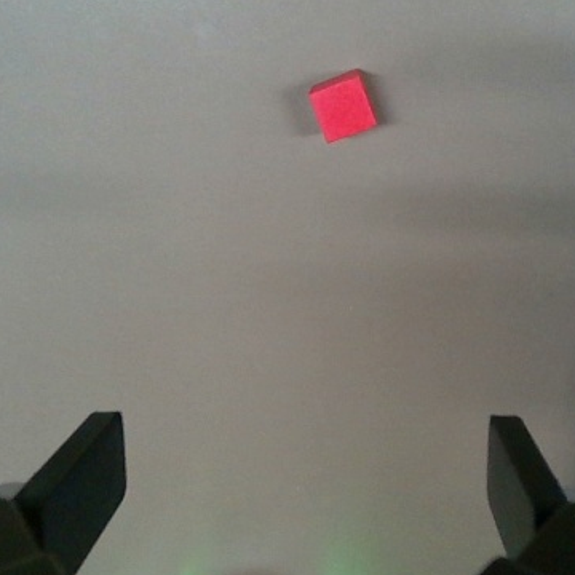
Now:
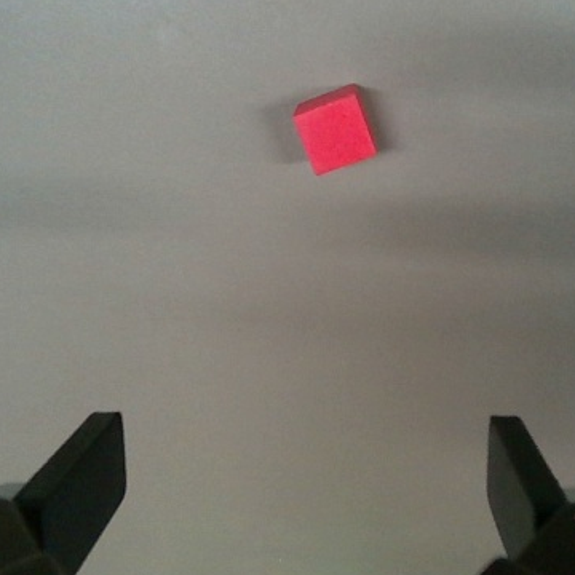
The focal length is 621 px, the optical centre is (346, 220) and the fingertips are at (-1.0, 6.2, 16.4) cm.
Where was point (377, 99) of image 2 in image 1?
[378, 81]
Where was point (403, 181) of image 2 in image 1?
[400, 149]
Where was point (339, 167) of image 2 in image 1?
[345, 137]
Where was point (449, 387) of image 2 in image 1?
[440, 343]
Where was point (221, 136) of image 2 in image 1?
[247, 113]
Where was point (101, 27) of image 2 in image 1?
[150, 25]
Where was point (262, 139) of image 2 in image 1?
[281, 116]
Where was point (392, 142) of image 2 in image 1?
[390, 117]
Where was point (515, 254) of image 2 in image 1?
[496, 218]
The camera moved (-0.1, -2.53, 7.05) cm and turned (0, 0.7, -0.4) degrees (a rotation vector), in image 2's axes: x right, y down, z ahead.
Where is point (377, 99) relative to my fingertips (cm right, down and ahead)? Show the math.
Match in image 1: (378, 81)
Lens distortion: small
With the camera's turn undone = (378, 81) rotated by (0, -0.7, 0.4) degrees = (371, 81)
Disparity in y = 81 - 99 = -18 px
Pixels from centre = 81 - 220 = -139 px
Depth = (focal length * move down - pixels from centre * move ahead) / disparity = (621 * (-2.53) - (-139) * 7.05) / (-18) = (-1571.13 - (-979.95)) / (-18) = -591.18 / (-18) = 32.8 cm
Right of the camera = (x - centre x) * depth / focal length = (377 - 346) * 32.8 / 621 = 1.6 cm
Down from the camera = (y - centre y) * depth / focal length = (99 - 220) * 32.8 / 621 = -6.4 cm
Offset = (right, down, depth) - fingertips = (1.6, -6.4, 32.8) - (-1.0, 6.2, 16.4) = (2.6, -12.6, 16.4) cm
Would the fingertips close on that exact spot? no
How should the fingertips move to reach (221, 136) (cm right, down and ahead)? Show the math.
Match in image 1: (247, 113)
Lens distortion: small
With the camera's turn undone = (247, 113) rotated by (0, -0.7, 0.4) degrees = (240, 112)
Disparity in y = 112 - 136 = -24 px
Pixels from centre = 112 - 220 = -108 px
Depth = (focal length * move down - pixels from centre * move ahead) / disparity = (621 * (-2.53) - (-108) * 7.05) / (-24) = (-1571.13 - (-761.4)) / (-24) = -809.73 / (-24) = 33.7 cm
Right of the camera = (x - centre x) * depth / focal length = (221 - 346) * 33.7 / 621 = -6.8 cm
Down from the camera = (y - centre y) * depth / focal length = (136 - 220) * 33.7 / 621 = -4.6 cm
Offset = (right, down, depth) - fingertips = (-6.8, -4.6, 33.7) - (-1.0, 6.2, 16.4) = (-5.8, -10.8, 17.3) cm
Would the fingertips close on that exact spot? no
